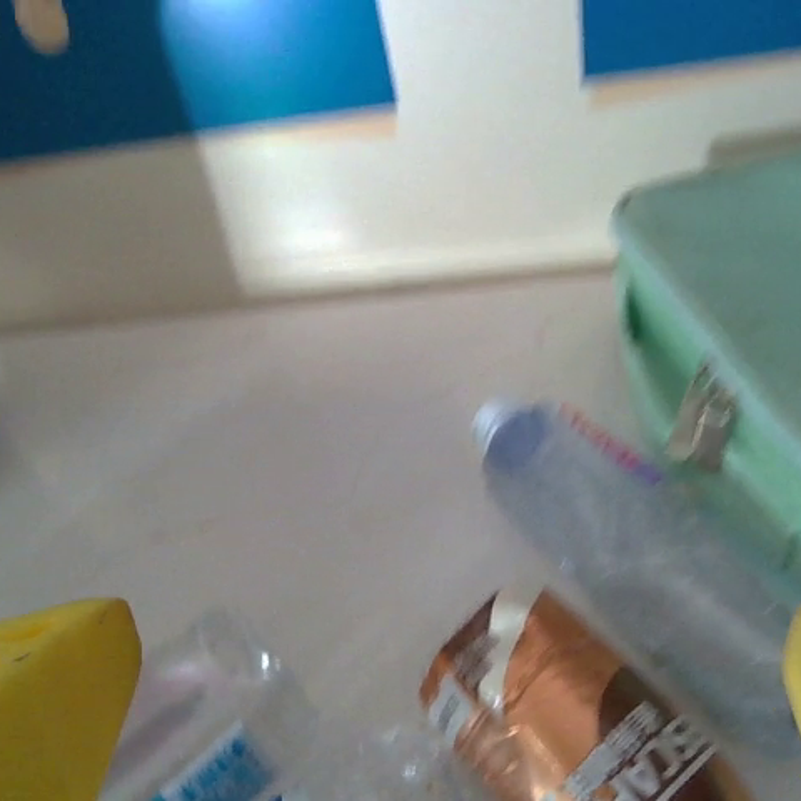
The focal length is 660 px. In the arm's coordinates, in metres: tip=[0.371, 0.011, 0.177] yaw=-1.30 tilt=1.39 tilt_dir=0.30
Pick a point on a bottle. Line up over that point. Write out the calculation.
Bottle: at (649, 558)
Going straight down, the gripper lands: below the image
Error right in the image: about 0.052 m
Error up in the image: about 0.100 m
Image right, in the arm's axes = (cos(yaw), sin(yaw)) = (cos(-1.30), sin(-1.30)) = (0.267, -0.964)
Image up, in the arm's axes = (-sin(yaw), cos(yaw)) = (0.964, 0.267)
Move = error right * image right + error up * image up = 0.052 * (0.267, -0.964) + 0.100 * (0.964, 0.267) = (0.110, -0.023) m
Target = tip + move = (0.371, 0.011) + (0.110, -0.023) = (0.481, -0.012) m
Distance to move = sqrt(0.110^2 + (-0.023)^2) = 0.112 m
Lined up to begin with (within 0.02 m)? 0.112 >= 0.02, so no
